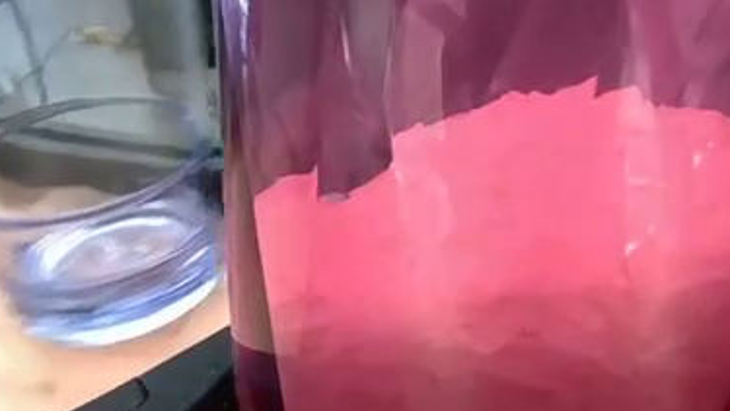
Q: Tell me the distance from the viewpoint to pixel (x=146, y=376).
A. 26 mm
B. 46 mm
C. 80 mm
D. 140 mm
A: C.
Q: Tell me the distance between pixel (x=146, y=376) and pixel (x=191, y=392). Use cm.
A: 0.8 cm
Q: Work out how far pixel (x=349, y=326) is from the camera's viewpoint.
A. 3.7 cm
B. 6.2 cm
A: B.
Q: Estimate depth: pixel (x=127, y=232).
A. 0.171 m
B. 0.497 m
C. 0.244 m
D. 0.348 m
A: A.
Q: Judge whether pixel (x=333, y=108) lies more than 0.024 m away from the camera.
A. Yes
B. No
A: A.
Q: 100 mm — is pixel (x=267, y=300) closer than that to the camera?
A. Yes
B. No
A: A.
